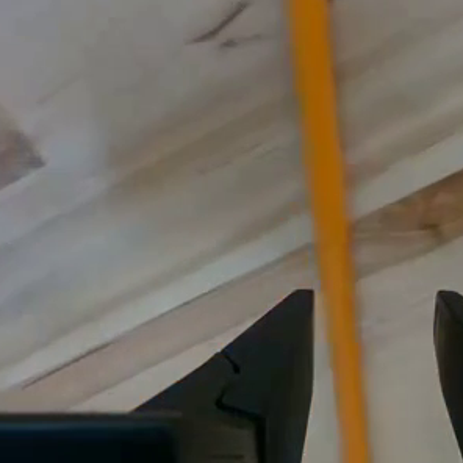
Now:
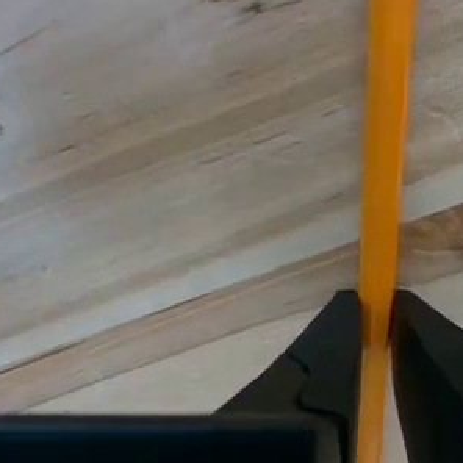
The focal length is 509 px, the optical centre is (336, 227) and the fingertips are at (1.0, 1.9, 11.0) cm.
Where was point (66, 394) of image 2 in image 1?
[111, 387]
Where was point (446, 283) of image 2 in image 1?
[423, 261]
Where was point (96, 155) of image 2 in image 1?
[118, 175]
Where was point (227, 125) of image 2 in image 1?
[218, 141]
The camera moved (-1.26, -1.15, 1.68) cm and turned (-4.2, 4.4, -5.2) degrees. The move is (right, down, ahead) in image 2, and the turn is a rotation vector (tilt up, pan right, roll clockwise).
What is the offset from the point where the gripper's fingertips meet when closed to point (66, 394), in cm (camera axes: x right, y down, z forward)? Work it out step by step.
Match in image 1: (111, 387)
Lens distortion: small
Corrected for the turn = (111, 387) rotated by (4.2, -4.4, 5.2) degrees = (55, 329)
Disparity in y = 329 - 394 = -65 px
Pixels from centre = 329 - 227 = 102 px
Depth = (focal length * move down - pixels from centre * move ahead) / disparity = (509 * (-1.15) - 102 * 1.68) / (-65) = (-585.35 - 171.36) / (-65) = -756.71 / (-65) = 11.6 cm
Right of the camera = (x - centre x) * depth / focal length = (66 - 336) * 11.6 / 509 = -6.2 cm
Down from the camera = (y - centre y) * depth / focal length = (394 - 227) * 11.6 / 509 = 3.8 cm
Offset = (right, down, depth) - fingertips = (-6.2, 3.8, 11.6) - (1.0, 1.9, 11.0) = (-7.2, 1.9, 0.6) cm
If I closed now, would that point be between the fingertips? no
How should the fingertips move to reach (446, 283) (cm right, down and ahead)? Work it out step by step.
Match in image 1: (423, 261)
Lens distortion: small
Corrected for the turn = (423, 261) rotated by (4.2, -4.4, 5.2) degrees = (381, 229)
Disparity in x = 381 - 446 = -65 px
Pixels from centre = 381 - 336 = 45 px
Depth = (focal length * move right - pixels from centre * move ahead) / disparity = (509 * (-1.26) - 45 * 1.68) / (-65) = (-641.34 - 75.6) / (-65) = -716.94 / (-65) = 11.0 cm
Right of the camera = (x - centre x) * depth / focal length = (446 - 336) * 11.0 / 509 = 2.4 cm
Down from the camera = (y - centre y) * depth / focal length = (283 - 227) * 11.0 / 509 = 1.2 cm
Offset = (right, down, depth) - fingertips = (2.4, 1.2, 11.0) - (1.0, 1.9, 11.0) = (1.4, -0.7, 0.0) cm
If I closed now, would that point be between the fingertips? yes
